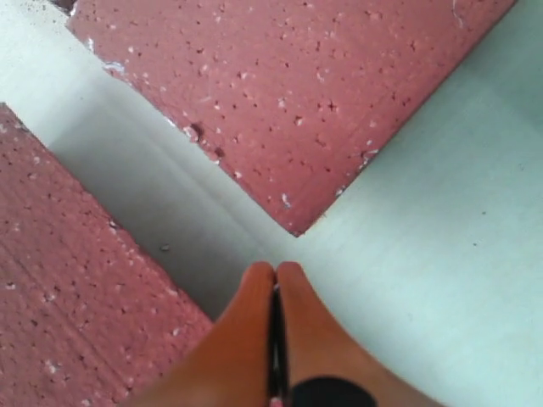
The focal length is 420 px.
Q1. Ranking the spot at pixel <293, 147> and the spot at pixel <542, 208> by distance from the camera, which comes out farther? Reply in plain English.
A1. That's the spot at pixel <542, 208>.

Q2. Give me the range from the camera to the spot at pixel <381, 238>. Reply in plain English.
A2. 17.3 centimeters or so.

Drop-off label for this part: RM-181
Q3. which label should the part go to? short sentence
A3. The part should go to RM-181.

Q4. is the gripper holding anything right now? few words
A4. No, nothing between the fingertips

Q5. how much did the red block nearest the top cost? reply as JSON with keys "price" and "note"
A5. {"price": null, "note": "can't tell the price from a photo"}

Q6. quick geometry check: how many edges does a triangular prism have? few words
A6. Nine edges

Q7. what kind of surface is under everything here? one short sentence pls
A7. It's a plain, smooth, pale surface, whitish with a slight green tint.

